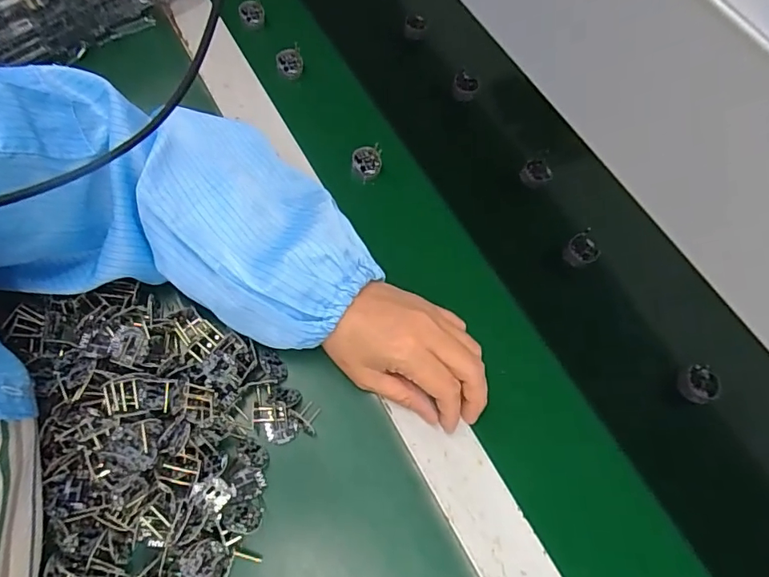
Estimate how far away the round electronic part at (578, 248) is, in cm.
43.7
